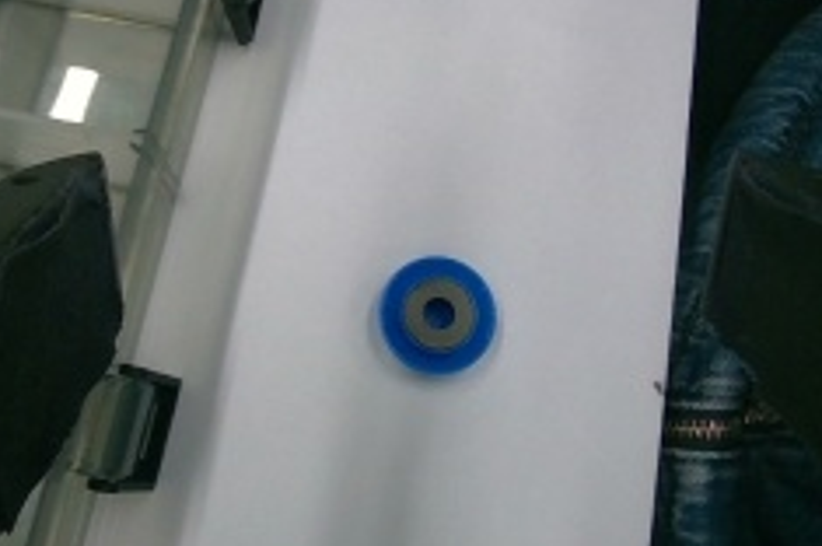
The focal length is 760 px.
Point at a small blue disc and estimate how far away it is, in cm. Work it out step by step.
Pixel: (438, 309)
Edge pixels: (397, 274), (478, 356)
Size in pixels = √((478 - 397)² + (356 - 274)²) = 115 px
Real size ≈ 2.9 cm
Distance = focal length × real size / size in pixels = 760 × 2.9 / 115 = 19.2 cm
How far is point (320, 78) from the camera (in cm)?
21.4
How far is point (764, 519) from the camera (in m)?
0.226
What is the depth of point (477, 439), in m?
0.189
